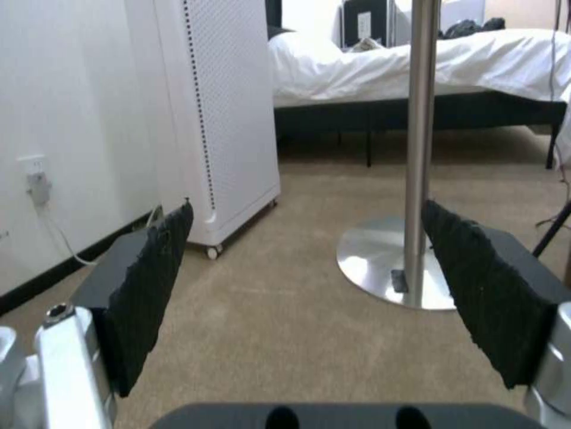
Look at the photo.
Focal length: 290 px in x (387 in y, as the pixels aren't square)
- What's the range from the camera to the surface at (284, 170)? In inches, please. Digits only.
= 83.3
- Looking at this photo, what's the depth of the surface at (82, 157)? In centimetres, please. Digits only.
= 121.9
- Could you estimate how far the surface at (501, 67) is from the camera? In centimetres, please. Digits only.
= 158.3
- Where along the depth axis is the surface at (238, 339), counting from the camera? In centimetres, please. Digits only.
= 79.4
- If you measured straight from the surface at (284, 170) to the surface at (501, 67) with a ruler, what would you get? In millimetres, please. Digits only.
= 1370
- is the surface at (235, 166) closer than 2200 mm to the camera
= Yes
